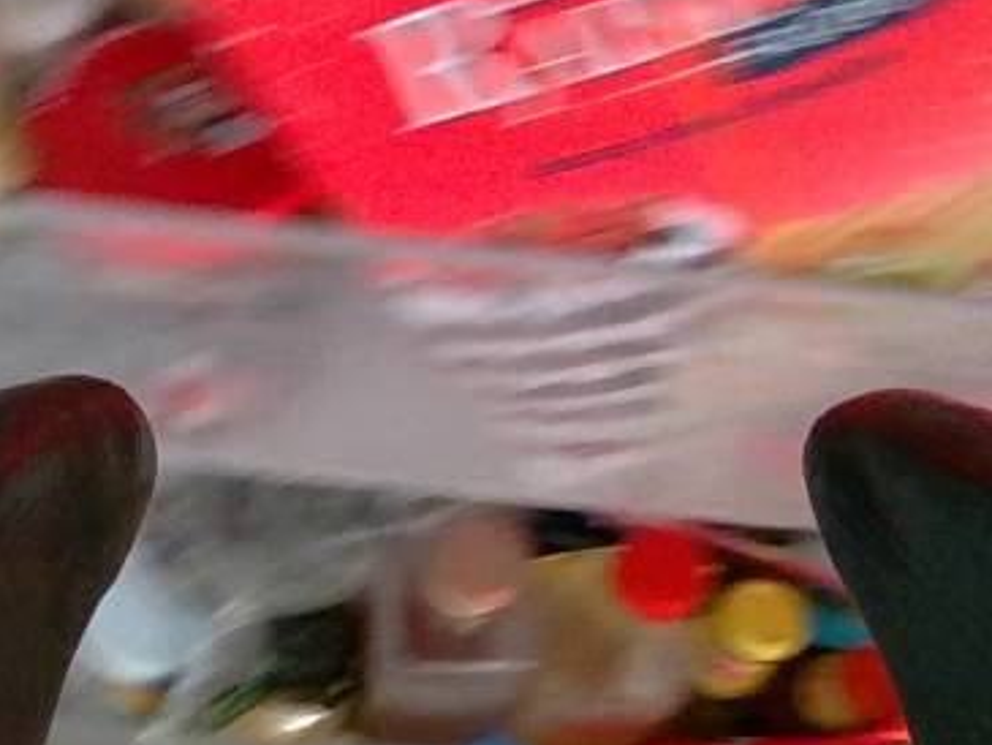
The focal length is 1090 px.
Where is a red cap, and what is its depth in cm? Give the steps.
Position in the image: (667, 575)
Endpoints: (615, 575), (713, 575)
Size in pixels = 713 - 615 = 98 px
Real size ≈ 3.9 cm
Depth = focal length × real size / size in pixels = 1090 × 3.9 / 98 = 43.4 cm
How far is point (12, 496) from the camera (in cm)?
7.5
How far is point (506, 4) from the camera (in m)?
0.166
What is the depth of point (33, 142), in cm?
20.8
